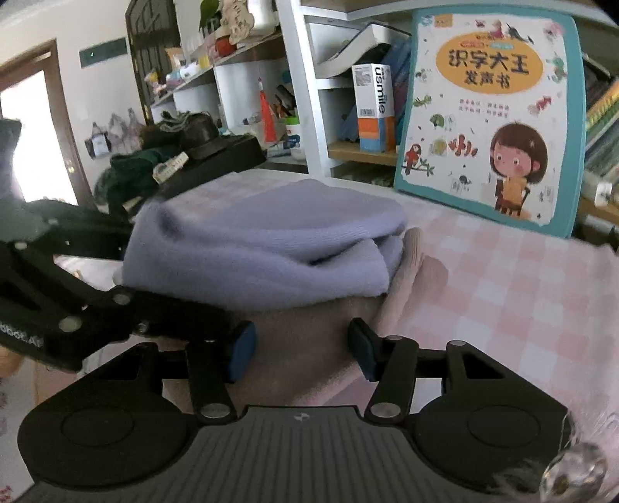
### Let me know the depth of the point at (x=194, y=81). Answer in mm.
850

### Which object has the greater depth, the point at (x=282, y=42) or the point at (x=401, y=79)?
point at (x=282, y=42)

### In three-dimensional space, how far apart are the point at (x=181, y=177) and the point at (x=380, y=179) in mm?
403

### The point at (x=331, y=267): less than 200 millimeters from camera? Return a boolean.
true

